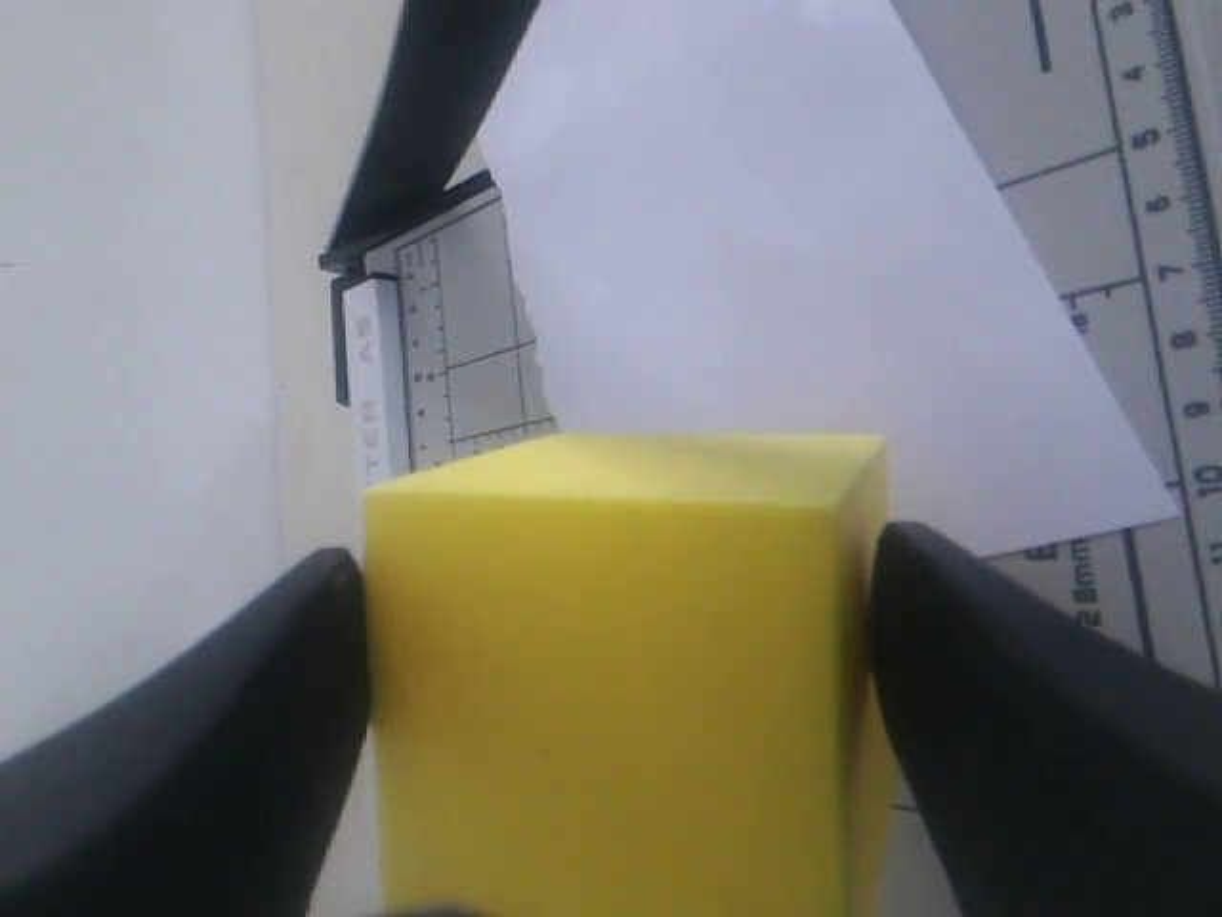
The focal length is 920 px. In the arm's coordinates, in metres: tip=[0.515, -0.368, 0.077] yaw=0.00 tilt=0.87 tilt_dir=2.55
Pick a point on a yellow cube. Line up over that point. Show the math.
Yellow cube: at (631, 726)
Where the gripper would land: (596, 631)
Offset right in the picture ≈ 0.014 m
Offset up in the picture ≈ -0.008 m
Picture right, in the arm's axes = (cos(yaw), sin(yaw)) = (cos(0.00), sin(0.00)) = (1.000, 0.000)
Picture up, in the arm's axes = (-sin(yaw), cos(yaw)) = (0.000, 1.000)
Move = offset right * picture right + offset up * picture up = 0.014 * (1.000, 0.000) + (-0.008) * (0.000, 1.000) = (0.014, -0.008) m
New position = tip + move = (0.515, -0.368) + (0.014, -0.008) = (0.529, -0.376) m
Distance to move = sqrt(0.014^2 + (-0.008)^2) = 0.016 m
Lined up already (within 0.02 m)? 0.016 < 0.02, so yes
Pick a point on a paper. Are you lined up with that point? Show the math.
Paper: at (766, 237)
Where the gripper would land: (596, 631)
Offset right in the picture ≈ -0.016 m, after correcting for the viewing angle (in raw pixels, the point is right of the landing spot)
Offset up in the picture ≈ 0.070 m
Picture right, in the arm's axes = (cos(yaw), sin(yaw)) = (cos(0.00), sin(0.00)) = (1.000, 0.000)
Picture up, in the arm's axes = (-sin(yaw), cos(yaw)) = (0.000, 1.000)
Move = offset right * picture right + offset up * picture up = -0.016 * (1.000, 0.000) + 0.070 * (0.000, 1.000) = (-0.016, 0.070) m
New position = tip + move = (0.515, -0.368) + (-0.016, 0.070) = (0.499, -0.298) m
Distance to move = sqrt((-0.016)^2 + 0.070^2) = 0.072 m
Lined up (within 0.02 m)? 0.072 >= 0.02, so no
